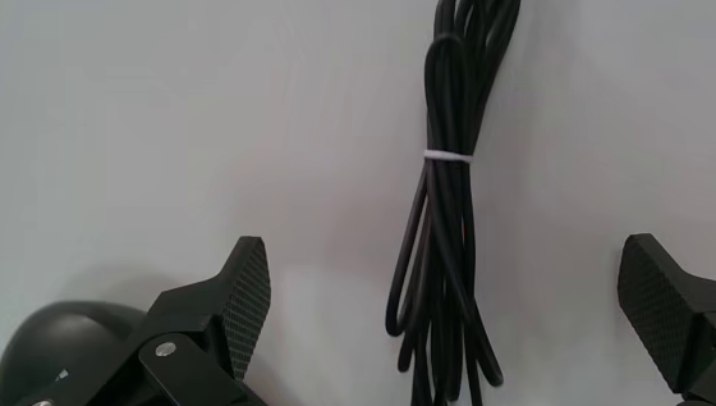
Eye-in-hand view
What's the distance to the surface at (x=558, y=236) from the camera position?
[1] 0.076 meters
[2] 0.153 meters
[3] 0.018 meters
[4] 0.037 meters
[2] 0.153 meters
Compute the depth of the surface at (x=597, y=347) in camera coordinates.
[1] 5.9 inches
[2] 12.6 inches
[1] 5.9 inches
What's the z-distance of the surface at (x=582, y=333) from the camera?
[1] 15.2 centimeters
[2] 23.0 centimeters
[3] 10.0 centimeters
[1] 15.2 centimeters
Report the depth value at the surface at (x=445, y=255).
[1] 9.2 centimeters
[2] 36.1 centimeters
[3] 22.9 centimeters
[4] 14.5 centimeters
[4] 14.5 centimeters
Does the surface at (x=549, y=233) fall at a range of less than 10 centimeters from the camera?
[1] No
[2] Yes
[1] No
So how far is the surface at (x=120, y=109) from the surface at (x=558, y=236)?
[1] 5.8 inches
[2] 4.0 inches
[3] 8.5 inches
[1] 5.8 inches
